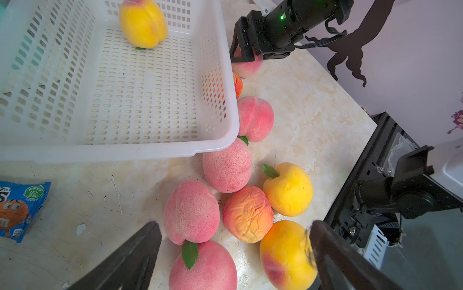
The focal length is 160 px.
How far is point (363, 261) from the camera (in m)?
0.065
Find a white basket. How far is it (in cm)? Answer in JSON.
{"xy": [97, 100], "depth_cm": 27.3}
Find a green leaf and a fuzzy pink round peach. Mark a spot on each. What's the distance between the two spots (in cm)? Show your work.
Green leaf: at (190, 247), depth: about 19.0 cm
Fuzzy pink round peach: at (192, 213), depth: about 19.2 cm
Offset in the image plane: about 3.6 cm
Depth offset = 19.2 - 19.0 = 0.2 cm
Total distance = sqrt(offset in the image plane^2 + depth offset^2) = sqrt(3.6^2 + 0.2^2) = 3.6 cm
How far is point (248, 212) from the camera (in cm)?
22.1
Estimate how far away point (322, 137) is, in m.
0.409
